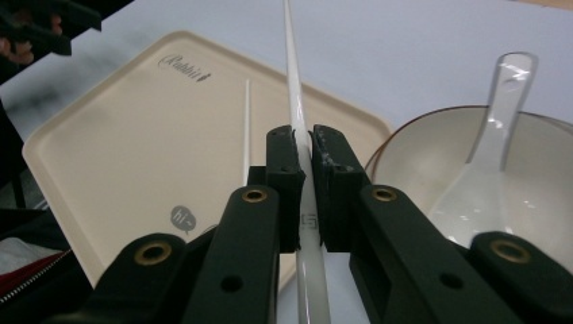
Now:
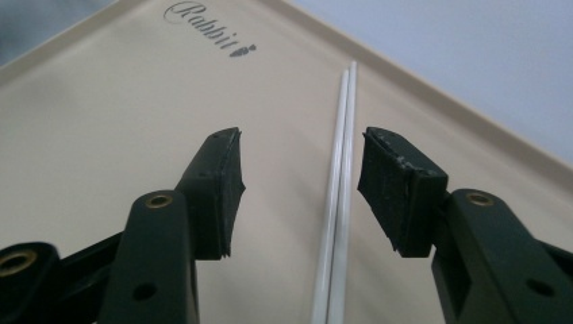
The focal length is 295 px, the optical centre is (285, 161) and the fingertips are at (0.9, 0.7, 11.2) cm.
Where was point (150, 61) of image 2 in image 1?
[152, 91]
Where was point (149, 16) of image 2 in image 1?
[149, 67]
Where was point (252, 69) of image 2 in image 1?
[209, 88]
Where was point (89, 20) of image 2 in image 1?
[114, 74]
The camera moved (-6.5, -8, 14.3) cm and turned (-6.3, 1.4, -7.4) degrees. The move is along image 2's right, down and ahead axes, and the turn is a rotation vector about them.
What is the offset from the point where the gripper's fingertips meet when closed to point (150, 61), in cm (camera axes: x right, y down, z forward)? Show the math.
Match in image 1: (152, 91)
Lens distortion: small, but the shift is too small to rely on once the turn is undone
Depth: about 22.7 cm
Right of the camera: about -10.5 cm
Down from the camera: about -7.8 cm
Offset = (right, down, depth) - fingertips = (-10.5, -7.8, 22.7) - (0.9, 0.7, 11.2) = (-11.4, -8.5, 11.5) cm
Between the fingers? no
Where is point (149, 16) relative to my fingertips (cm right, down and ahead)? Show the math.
Match in image 1: (149, 67)
Lens distortion: small
Corrected for the turn = (149, 67) rotated by (6.3, -1.4, 7.4) degrees = (150, 10)
Shift in y = 10 - 16 = -6 px, too small to triangulate
Depth: about 25.7 cm
Right of the camera: about -12.0 cm
Down from the camera: about -12.8 cm
Offset = (right, down, depth) - fingertips = (-12.0, -12.8, 25.7) - (0.9, 0.7, 11.2) = (-12.9, -13.5, 14.5) cm
Between the fingers? no
